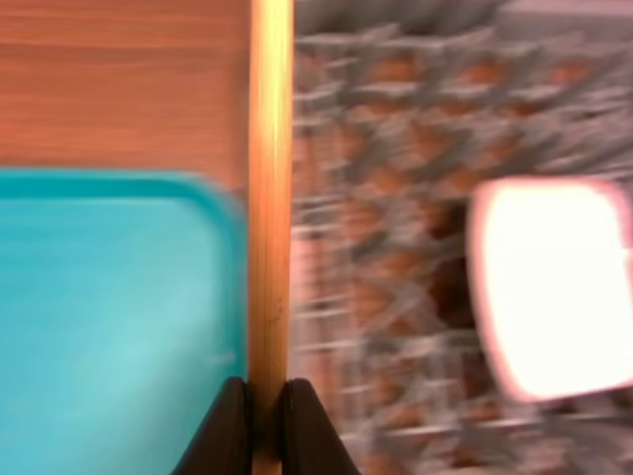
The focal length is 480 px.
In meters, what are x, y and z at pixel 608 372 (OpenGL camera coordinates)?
(0.136, -0.063, -0.240)

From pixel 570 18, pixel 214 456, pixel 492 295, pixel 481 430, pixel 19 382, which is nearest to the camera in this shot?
pixel 214 456

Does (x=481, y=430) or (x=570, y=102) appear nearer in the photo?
(x=481, y=430)

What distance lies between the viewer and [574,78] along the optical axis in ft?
1.150

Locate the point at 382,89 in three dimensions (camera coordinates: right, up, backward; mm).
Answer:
(45, 102, -334)

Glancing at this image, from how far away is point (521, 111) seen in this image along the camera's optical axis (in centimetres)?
34.7

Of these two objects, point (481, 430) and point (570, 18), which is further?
point (570, 18)

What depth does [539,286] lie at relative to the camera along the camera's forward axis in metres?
0.226

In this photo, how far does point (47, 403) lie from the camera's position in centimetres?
25.9

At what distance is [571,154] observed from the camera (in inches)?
13.67

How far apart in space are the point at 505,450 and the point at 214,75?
30.3cm

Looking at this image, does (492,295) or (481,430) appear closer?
(492,295)

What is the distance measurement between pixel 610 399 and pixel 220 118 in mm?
303

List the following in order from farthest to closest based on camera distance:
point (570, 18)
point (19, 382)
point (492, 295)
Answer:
point (570, 18) > point (19, 382) > point (492, 295)

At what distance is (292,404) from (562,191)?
19.9 centimetres

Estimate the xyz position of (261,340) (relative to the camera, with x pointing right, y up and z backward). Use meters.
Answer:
(-0.010, -0.019, -0.087)

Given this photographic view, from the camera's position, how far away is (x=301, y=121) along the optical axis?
0.314 metres

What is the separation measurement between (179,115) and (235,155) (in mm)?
47

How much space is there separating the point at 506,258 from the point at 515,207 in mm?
25

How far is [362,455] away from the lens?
28.4 centimetres

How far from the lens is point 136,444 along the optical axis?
0.266 meters

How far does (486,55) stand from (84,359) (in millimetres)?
330

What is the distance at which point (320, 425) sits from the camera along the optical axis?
74mm
